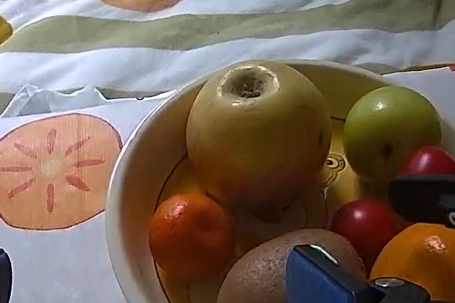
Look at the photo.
the stray orange located at (192, 228) width across ... 38mm
camera range to the stray orange located at (192, 228) ... 227mm
the green apple located at (388, 124) z-depth ... 247mm
